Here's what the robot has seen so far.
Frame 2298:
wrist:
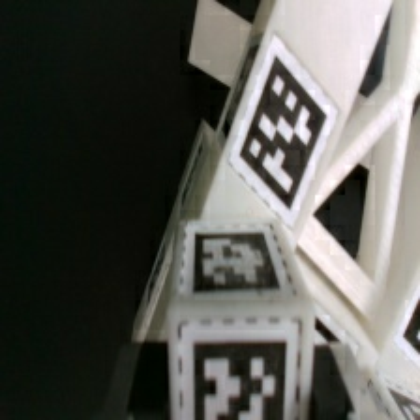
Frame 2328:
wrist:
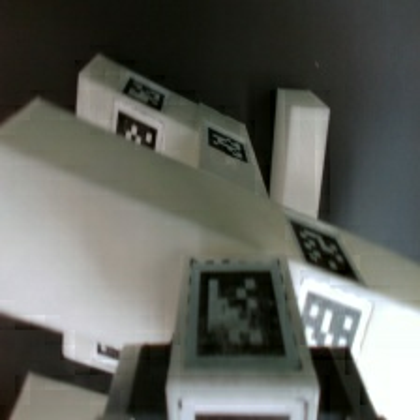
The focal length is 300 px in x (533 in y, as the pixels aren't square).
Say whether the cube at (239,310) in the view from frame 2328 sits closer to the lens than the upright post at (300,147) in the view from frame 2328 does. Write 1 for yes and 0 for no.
1
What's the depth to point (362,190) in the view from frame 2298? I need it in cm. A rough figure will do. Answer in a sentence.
The depth is 20 cm.
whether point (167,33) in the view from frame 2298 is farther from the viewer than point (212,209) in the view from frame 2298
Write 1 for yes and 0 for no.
1
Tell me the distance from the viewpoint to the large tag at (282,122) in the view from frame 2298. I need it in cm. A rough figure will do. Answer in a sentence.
It's roughly 9 cm from the lens.
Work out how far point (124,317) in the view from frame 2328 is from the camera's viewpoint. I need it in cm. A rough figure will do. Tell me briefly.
Depth: 10 cm.
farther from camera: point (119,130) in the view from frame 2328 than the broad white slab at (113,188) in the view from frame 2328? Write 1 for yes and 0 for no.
1
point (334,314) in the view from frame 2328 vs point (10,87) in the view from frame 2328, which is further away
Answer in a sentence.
Point (10,87) in the view from frame 2328 sits farther back.
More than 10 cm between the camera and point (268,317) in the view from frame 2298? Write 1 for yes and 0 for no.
0
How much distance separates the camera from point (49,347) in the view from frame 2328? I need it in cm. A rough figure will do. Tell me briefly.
21 cm.
